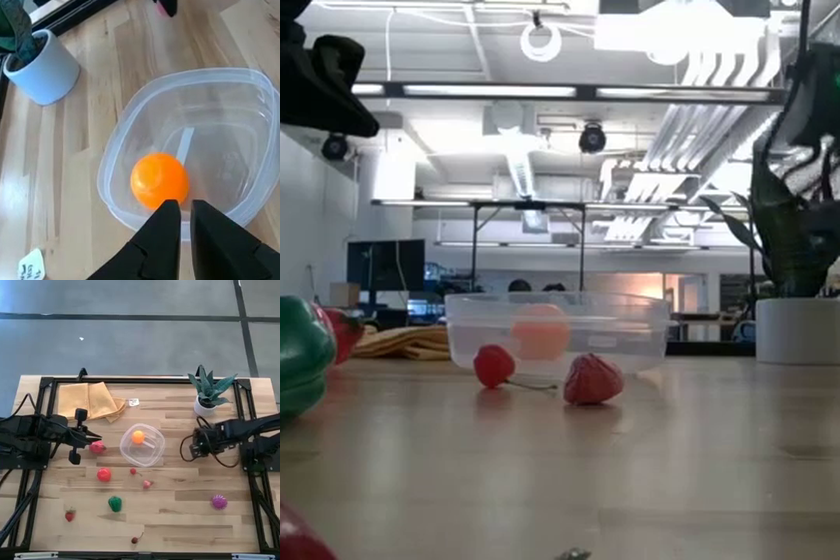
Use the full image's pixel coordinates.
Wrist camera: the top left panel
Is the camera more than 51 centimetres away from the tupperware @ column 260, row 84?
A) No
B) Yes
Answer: A
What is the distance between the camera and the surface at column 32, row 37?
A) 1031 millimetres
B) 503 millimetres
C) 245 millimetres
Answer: B
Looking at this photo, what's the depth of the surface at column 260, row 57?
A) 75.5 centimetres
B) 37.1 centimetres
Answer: B
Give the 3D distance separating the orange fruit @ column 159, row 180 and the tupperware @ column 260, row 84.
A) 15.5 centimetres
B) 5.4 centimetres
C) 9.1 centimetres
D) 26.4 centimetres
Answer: A
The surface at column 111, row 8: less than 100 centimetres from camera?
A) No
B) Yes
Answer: B
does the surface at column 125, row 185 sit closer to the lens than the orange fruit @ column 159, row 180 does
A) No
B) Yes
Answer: A
